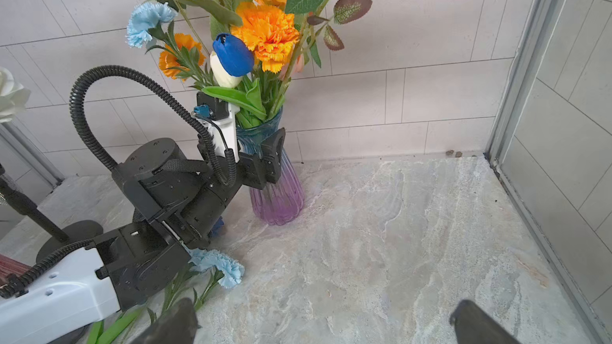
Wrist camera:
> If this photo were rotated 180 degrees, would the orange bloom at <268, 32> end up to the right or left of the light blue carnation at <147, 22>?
left
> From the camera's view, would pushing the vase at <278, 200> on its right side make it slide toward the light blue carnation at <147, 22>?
yes
